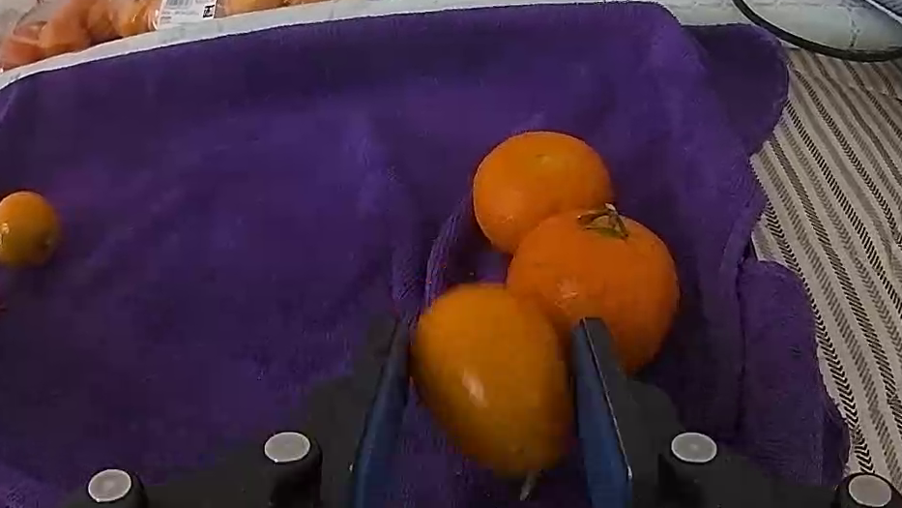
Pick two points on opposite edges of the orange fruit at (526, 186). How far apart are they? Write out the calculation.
Physical span ≈ 3.9 cm
Opposite edges: (474, 215), (593, 150)
Apparent span = √((593 - 474)² + (215 - 150)²) = 136 px
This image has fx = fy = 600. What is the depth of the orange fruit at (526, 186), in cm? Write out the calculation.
Depth = focal length × physical span / apparent span = 600 × 3.9 / 136 = 17.2 cm
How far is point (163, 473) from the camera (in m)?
0.14
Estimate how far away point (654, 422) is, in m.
0.09
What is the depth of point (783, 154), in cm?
21.0
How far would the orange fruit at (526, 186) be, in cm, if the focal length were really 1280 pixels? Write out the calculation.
Depth = focal length × physical span / apparent span = 1280 × 3.9 / 136 = 36.7 cm
